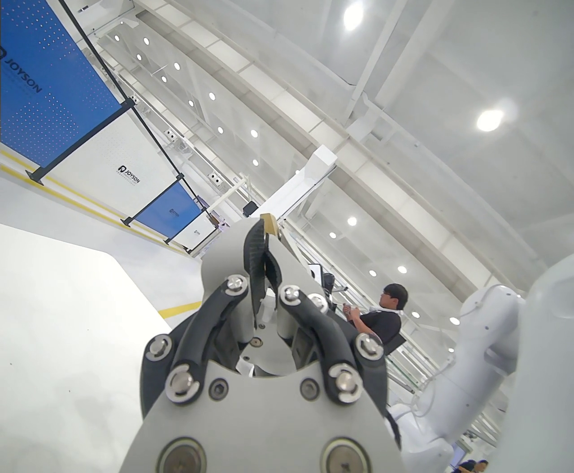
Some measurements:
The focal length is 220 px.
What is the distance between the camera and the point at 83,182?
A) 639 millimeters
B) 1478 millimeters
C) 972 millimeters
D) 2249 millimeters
D
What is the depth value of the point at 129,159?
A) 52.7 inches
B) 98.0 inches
B
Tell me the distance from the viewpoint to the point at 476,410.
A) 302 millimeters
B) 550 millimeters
A
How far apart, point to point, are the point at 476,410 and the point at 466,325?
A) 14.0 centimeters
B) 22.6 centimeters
A
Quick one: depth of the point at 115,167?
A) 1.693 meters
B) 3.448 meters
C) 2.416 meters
C
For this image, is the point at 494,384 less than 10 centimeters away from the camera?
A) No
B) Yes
A
